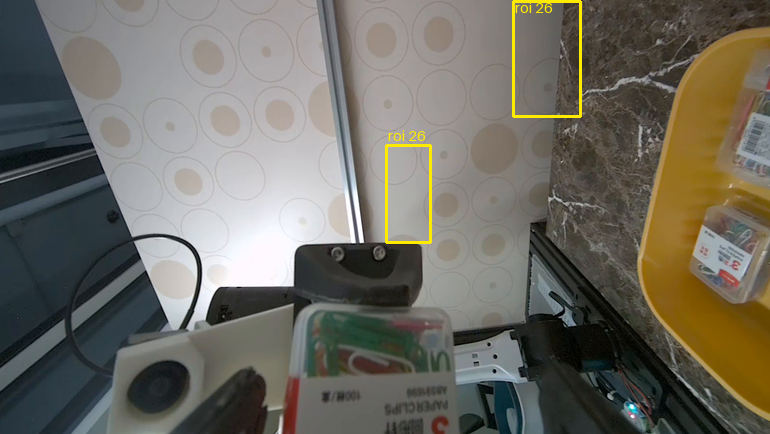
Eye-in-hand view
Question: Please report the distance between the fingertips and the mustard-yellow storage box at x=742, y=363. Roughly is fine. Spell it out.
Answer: thirteen inches

